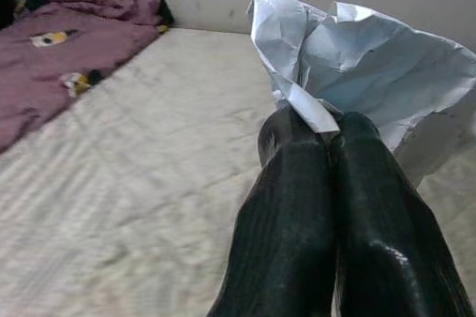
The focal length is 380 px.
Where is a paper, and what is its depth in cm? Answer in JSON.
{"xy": [349, 59], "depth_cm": 11.1}
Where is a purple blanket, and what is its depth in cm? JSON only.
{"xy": [81, 26], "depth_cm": 114.8}
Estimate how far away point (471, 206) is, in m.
0.65
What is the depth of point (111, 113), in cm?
82.6
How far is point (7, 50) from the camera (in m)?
0.99
